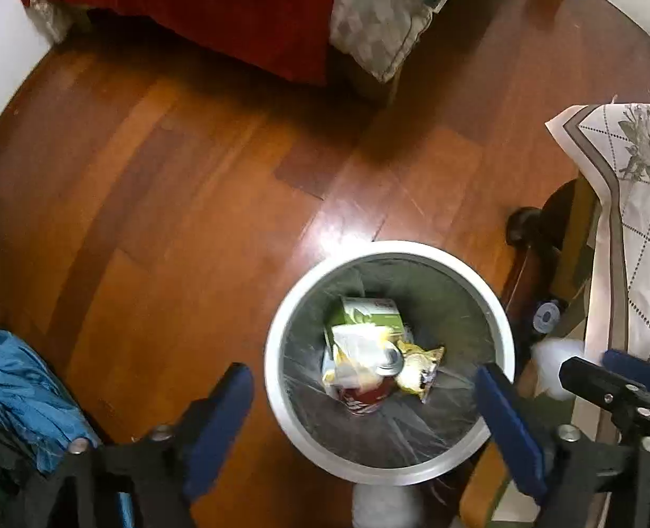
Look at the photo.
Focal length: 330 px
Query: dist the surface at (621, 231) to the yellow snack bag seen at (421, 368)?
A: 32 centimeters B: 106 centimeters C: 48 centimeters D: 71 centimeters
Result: A
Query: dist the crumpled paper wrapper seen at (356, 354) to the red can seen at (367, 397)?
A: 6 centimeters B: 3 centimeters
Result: A
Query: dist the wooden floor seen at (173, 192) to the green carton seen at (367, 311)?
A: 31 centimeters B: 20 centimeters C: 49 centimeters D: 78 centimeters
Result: C
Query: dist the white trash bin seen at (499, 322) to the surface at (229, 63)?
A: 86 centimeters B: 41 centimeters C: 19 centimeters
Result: A
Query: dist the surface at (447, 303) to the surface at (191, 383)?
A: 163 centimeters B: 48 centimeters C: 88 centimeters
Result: B
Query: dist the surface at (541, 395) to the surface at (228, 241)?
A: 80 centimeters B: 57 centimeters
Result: B
